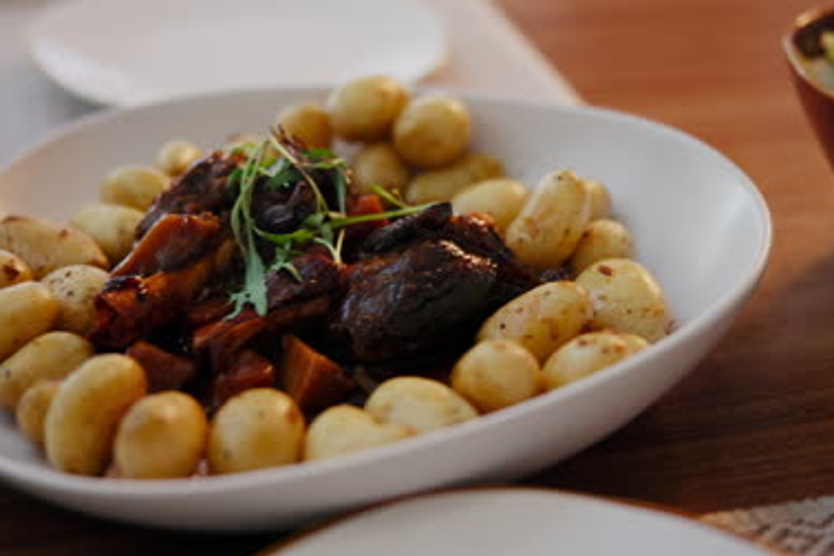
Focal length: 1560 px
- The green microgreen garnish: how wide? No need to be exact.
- Approx. 56mm
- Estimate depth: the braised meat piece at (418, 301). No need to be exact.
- Approx. 592mm
